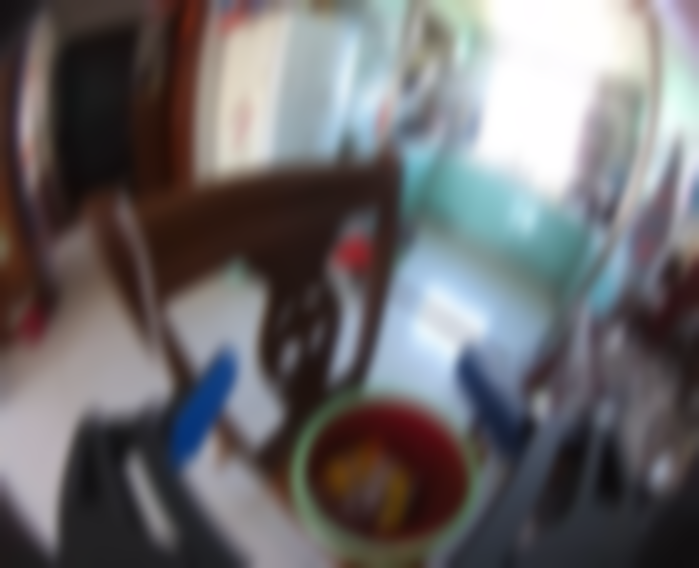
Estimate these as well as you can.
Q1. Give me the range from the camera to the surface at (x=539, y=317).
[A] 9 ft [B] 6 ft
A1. B

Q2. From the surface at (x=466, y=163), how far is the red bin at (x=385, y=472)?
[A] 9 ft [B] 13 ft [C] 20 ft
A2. A

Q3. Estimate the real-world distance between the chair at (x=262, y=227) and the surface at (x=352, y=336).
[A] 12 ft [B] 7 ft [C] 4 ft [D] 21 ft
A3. C

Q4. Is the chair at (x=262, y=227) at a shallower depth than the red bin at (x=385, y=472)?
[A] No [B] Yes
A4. B

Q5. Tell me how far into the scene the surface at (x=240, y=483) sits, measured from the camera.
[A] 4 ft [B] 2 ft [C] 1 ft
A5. B

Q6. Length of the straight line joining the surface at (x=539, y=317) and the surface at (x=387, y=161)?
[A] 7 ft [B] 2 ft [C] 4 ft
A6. A

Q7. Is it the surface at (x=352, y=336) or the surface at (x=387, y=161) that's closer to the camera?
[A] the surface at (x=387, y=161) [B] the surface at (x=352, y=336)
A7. A

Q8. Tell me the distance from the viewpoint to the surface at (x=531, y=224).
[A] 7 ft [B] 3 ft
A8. A

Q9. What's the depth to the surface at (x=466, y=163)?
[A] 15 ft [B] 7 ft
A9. B

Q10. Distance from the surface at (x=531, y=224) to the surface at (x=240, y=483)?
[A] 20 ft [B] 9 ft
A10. B

